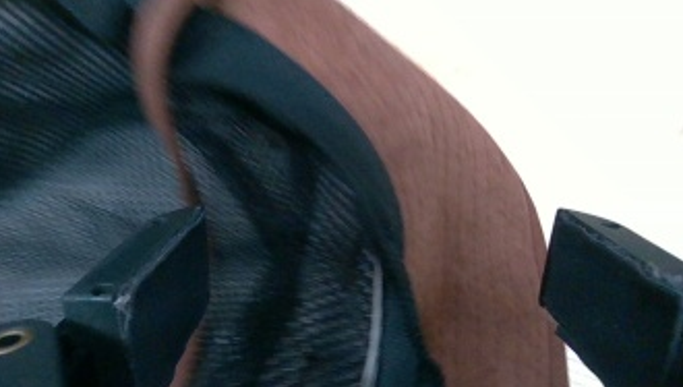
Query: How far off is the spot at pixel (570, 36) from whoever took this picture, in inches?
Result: about 9.2 inches
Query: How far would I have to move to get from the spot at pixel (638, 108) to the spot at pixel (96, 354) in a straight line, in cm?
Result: about 24.0 centimeters
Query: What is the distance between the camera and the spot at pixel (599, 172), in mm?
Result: about 198 millimeters
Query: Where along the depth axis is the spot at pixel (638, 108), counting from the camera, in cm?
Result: about 21.5 centimeters
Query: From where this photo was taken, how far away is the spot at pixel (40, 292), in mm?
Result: about 162 millimeters
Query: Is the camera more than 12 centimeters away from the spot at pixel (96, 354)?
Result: no
